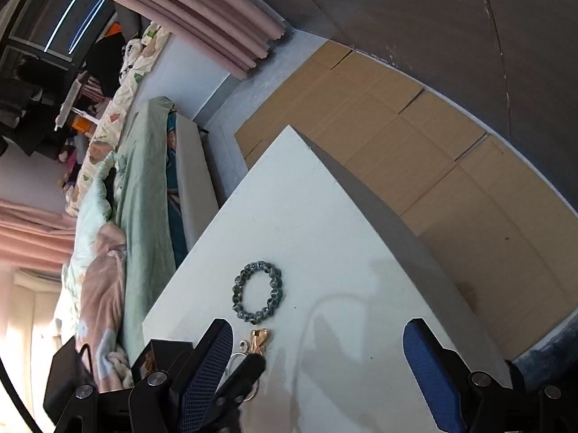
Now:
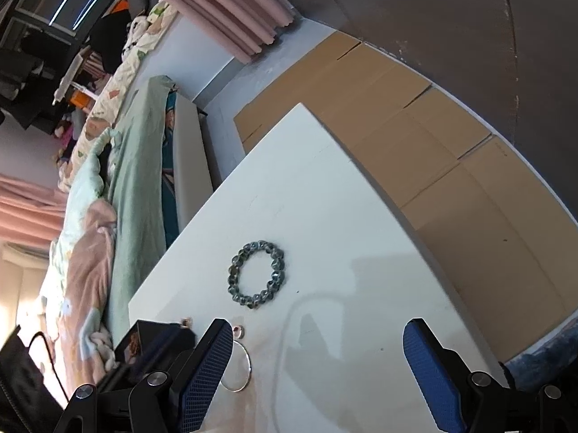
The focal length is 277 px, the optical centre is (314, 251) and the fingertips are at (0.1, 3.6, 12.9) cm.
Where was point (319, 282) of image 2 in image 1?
[317, 296]
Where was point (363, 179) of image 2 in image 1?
[351, 196]
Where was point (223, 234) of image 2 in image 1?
[226, 254]
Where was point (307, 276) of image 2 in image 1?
[304, 292]
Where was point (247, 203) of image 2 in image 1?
[247, 224]
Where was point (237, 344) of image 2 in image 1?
[242, 354]
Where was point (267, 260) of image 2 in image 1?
[266, 279]
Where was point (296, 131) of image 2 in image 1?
[288, 152]
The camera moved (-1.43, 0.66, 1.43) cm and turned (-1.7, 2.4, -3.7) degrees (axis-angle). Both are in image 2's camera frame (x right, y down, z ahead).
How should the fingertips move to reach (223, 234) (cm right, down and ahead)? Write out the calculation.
Same point in image 1: (226, 254)
Lens distortion: too large to triangulate
Estimated depth: about 28.4 cm
Right of the camera: about -9.8 cm
Down from the camera: about -1.9 cm
From the fingertips = (right, down, depth) - fingertips = (-9.8, -1.9, 28.4) - (0.1, 3.6, 12.9) = (-9.9, -5.5, 15.5) cm
Would closing now pinch that exact spot? no
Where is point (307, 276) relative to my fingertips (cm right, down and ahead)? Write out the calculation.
Same point in image 1: (304, 292)
Lens distortion: small
With the camera's turn undone = (304, 292) rotated by (1.7, -2.4, 3.7) degrees = (290, 283)
Disparity in x = 290 - 307 = -17 px
Pixels from centre = 290 - 314 = -24 px
Depth = (focal length * move right - pixels from centre * move ahead) / disparity = (277 * (-1.43) - (-24) * 1.43) / (-17) = (-396.11 - (-34.32)) / (-17) = -361.79 / (-17) = 21.3 cm
Right of the camera = (x - centre x) * depth / focal length = (307 - 314) * 21.3 / 277 = -0.5 cm
Down from the camera = (y - centre y) * depth / focal length = (276 - 251) * 21.3 / 277 = 1.9 cm
From the fingertips = (right, down, depth) - fingertips = (-0.5, 1.9, 21.3) - (0.1, 3.6, 12.9) = (-0.6, -1.7, 8.4) cm
Would closing now pinch that exact spot? no
